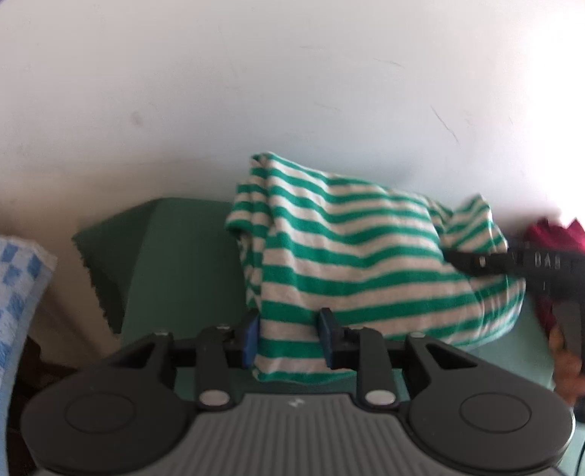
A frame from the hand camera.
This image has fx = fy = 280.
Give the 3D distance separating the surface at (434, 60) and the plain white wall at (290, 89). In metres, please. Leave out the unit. 0.117
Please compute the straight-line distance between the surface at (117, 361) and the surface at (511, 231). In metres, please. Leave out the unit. 0.491
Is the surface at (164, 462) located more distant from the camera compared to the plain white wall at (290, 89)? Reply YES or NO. NO
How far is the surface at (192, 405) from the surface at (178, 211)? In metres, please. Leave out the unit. 0.187
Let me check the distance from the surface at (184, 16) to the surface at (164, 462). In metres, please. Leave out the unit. 0.205
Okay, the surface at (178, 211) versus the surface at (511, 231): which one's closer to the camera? surface at (178, 211)
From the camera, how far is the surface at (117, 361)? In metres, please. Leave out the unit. 0.070
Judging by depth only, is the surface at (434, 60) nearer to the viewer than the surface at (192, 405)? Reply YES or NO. NO
